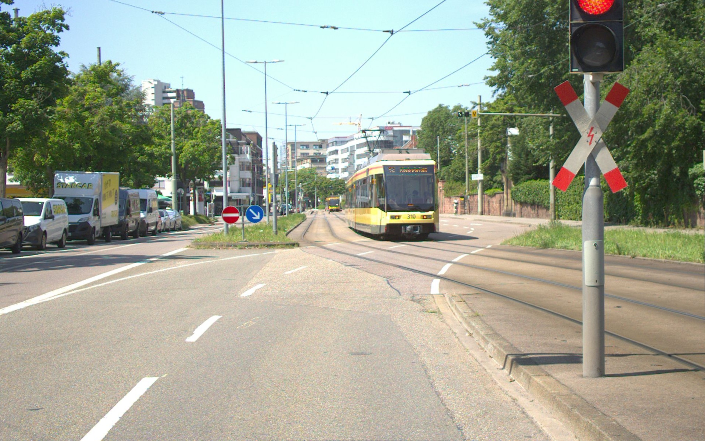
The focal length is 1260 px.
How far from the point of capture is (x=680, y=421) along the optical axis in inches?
304

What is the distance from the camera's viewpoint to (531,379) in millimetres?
9913

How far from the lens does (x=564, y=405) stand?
8584 millimetres

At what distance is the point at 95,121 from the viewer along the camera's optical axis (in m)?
61.6

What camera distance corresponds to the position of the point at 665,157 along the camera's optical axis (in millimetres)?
51030

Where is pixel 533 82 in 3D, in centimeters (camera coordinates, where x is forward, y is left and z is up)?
(5450, -795, 575)

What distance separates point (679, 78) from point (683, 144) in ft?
8.04

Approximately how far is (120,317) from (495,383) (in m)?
7.34

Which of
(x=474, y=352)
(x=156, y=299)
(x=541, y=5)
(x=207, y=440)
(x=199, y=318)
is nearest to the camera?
(x=207, y=440)

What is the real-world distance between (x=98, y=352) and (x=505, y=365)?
4.16m

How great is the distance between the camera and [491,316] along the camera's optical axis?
14734 mm

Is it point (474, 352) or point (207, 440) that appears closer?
point (207, 440)

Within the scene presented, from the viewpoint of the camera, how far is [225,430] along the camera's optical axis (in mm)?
8307

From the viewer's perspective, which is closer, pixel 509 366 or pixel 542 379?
pixel 542 379

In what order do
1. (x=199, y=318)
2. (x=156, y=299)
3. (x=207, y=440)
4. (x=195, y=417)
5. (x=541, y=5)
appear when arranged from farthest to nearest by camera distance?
(x=541, y=5), (x=156, y=299), (x=199, y=318), (x=195, y=417), (x=207, y=440)

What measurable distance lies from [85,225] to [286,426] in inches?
1811

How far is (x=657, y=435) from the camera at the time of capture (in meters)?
7.26

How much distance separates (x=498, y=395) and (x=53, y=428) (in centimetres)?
335

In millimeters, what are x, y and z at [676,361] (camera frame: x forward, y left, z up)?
(10778, -2793, -1232)

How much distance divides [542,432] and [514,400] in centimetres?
116

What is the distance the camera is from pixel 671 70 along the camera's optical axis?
156ft

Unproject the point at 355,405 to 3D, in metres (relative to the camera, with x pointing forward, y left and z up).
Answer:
(9.12, -0.04, -1.37)

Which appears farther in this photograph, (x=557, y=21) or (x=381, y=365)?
(x=557, y=21)
